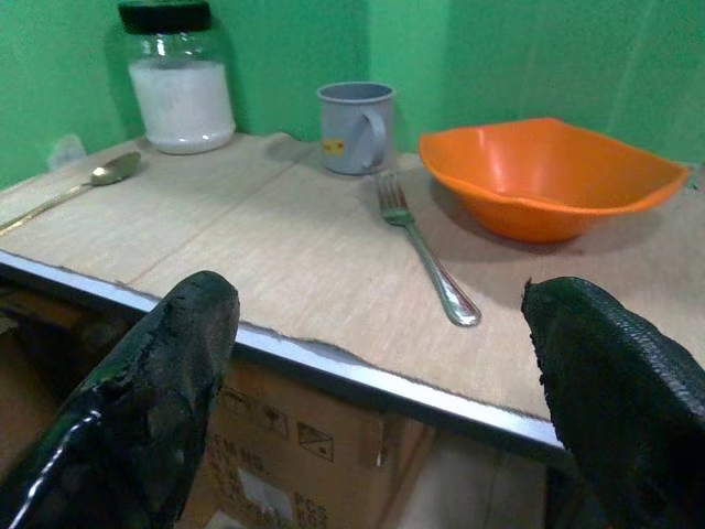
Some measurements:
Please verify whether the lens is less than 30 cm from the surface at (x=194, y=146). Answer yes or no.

No.

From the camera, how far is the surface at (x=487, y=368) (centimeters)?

24.5 cm.

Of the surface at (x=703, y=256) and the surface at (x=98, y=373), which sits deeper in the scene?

The surface at (x=703, y=256).

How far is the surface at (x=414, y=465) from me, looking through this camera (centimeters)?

69.5 cm.

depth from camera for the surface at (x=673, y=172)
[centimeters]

32.4 cm.

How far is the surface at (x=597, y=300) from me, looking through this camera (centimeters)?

7.9 cm.

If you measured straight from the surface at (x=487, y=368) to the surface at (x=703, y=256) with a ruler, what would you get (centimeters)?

21.2 cm.

